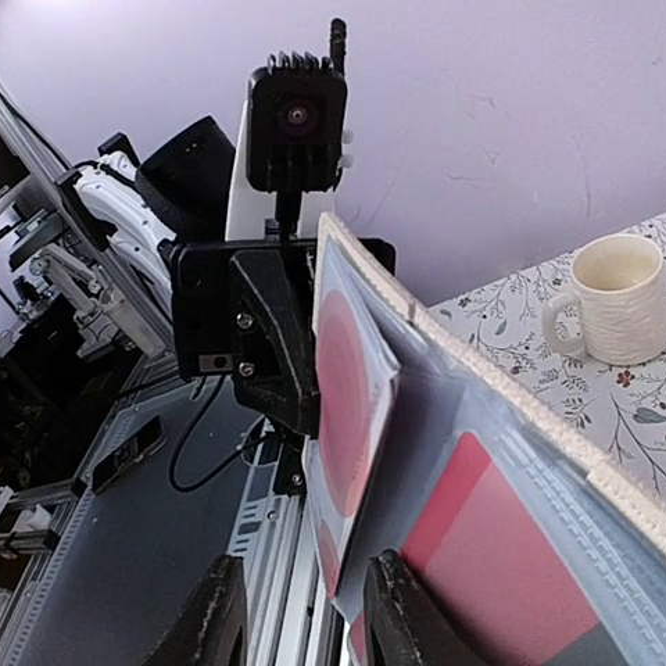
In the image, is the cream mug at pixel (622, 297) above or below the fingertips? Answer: above
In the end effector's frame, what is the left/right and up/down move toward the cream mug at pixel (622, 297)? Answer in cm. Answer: right 26.4 cm, down 2.7 cm
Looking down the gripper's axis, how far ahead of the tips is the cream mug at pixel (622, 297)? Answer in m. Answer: roughly 0.242 m
